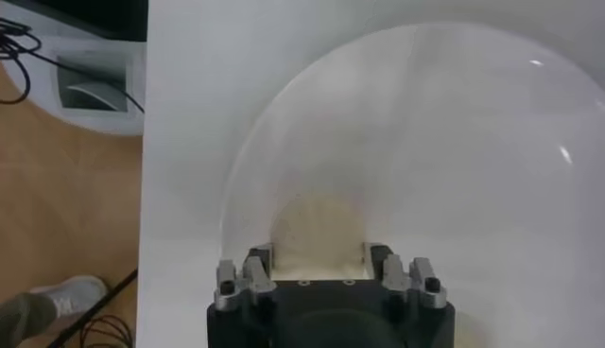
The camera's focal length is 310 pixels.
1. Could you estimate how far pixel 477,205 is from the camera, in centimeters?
24.3 cm.
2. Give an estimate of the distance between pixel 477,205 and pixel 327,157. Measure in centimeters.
12.4 cm.
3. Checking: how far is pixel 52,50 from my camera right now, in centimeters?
73.3 cm.
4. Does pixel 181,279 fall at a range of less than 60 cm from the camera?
Yes.
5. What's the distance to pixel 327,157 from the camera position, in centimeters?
23.9 cm.
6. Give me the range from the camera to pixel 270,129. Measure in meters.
0.226 m.
